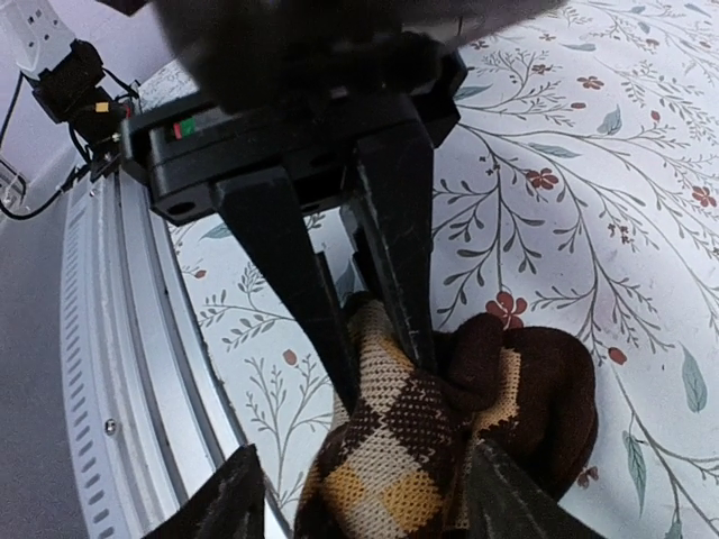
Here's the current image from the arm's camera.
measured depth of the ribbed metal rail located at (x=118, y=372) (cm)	19.4
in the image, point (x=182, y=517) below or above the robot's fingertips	below
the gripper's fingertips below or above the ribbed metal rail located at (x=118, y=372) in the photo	below
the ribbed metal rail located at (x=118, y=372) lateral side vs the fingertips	left
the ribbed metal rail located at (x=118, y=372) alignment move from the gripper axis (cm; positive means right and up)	-14.8, -5.3
